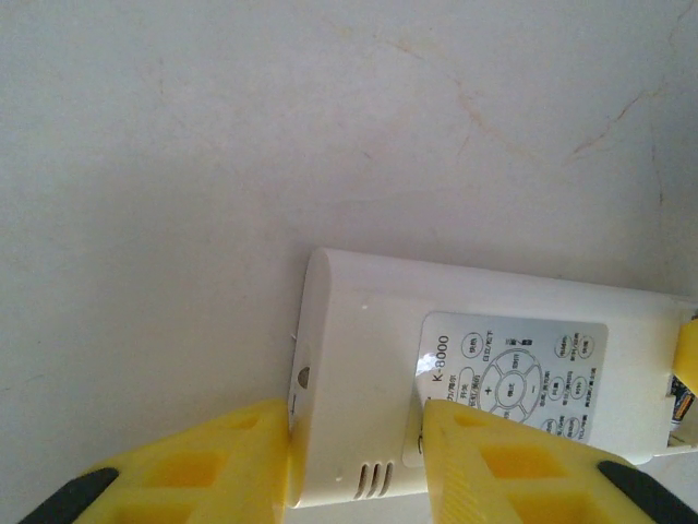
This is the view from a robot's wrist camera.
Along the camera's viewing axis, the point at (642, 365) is 0.124 m out.
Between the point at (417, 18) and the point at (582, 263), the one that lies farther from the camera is the point at (582, 263).
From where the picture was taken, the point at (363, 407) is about 0.089 m away.
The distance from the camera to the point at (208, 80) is 0.086 m.
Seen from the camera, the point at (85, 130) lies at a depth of 0.079 m.
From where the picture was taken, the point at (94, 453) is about 0.086 m away.
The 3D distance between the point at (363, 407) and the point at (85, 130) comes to 0.076 m.
